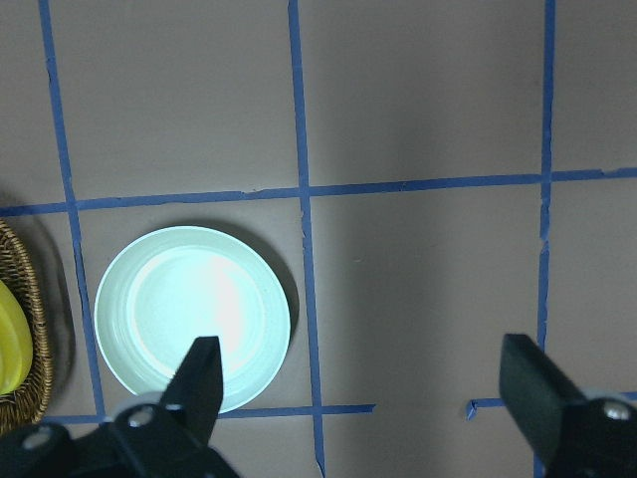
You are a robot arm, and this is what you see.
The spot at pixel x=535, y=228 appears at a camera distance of 46.2 centimetres.
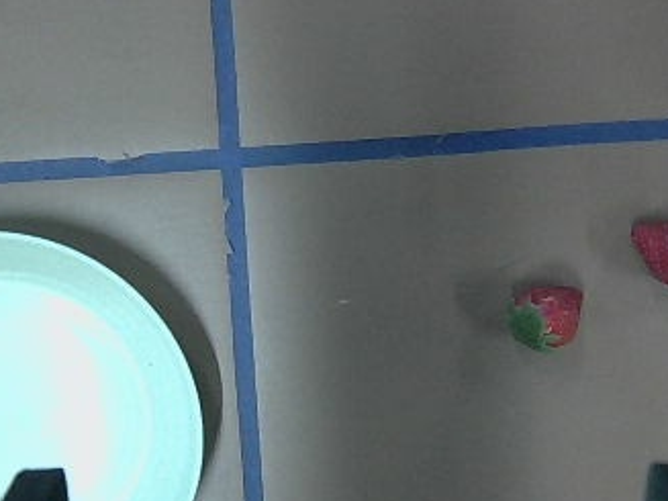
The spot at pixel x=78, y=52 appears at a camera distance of 44.3 centimetres.
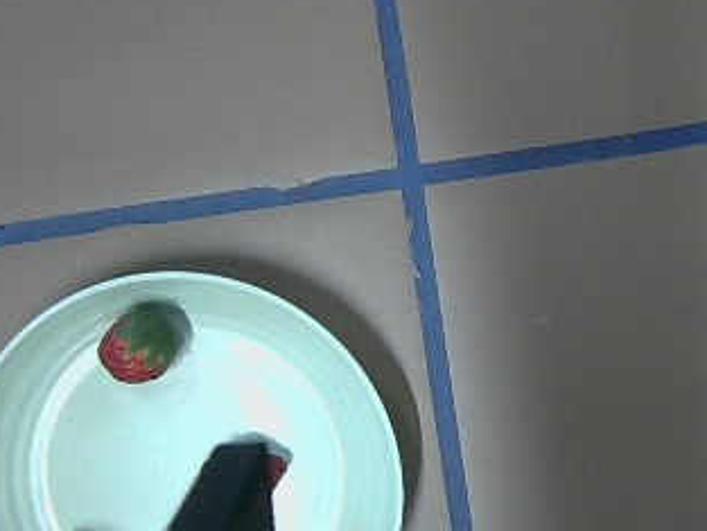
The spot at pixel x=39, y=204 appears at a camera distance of 50.2 centimetres.
